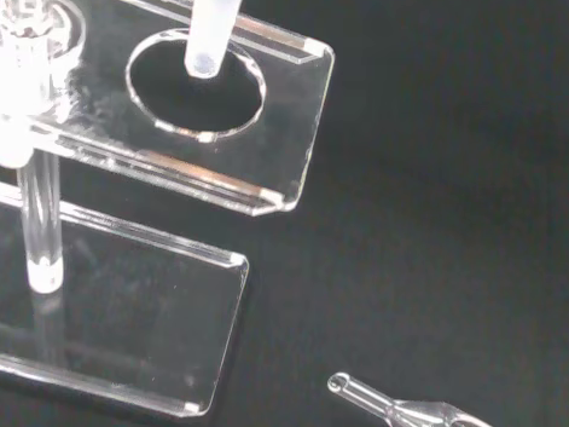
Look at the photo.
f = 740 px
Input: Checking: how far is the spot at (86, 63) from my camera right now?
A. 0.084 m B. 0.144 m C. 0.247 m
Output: C
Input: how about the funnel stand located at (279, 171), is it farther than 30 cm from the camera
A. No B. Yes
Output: A
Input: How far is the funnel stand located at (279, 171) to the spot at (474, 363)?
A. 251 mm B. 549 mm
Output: A
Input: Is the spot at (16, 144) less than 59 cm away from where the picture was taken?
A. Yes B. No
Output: A
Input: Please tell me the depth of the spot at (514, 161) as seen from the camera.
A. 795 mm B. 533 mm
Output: B
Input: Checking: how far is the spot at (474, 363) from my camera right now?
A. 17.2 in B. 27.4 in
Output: A
